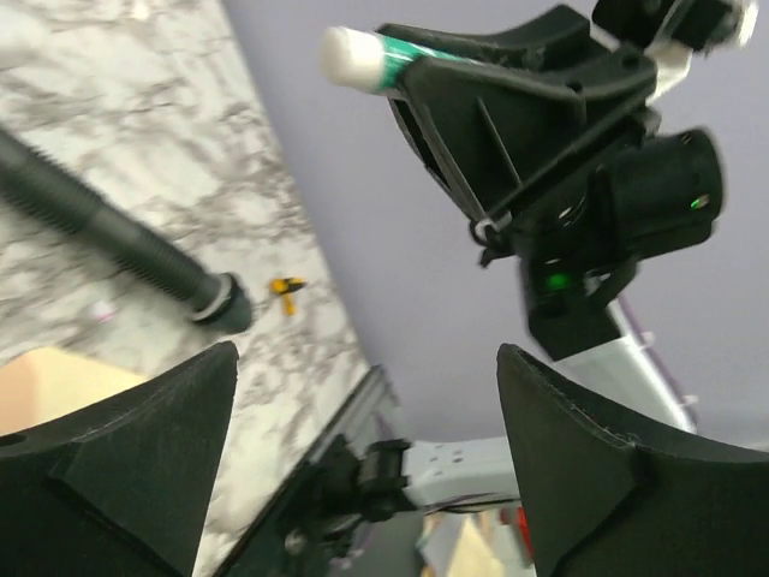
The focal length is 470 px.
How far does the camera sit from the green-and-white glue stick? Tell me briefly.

Looks like 0.156 m.

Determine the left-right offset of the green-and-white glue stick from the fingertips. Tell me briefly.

Approximately 0.001 m left.

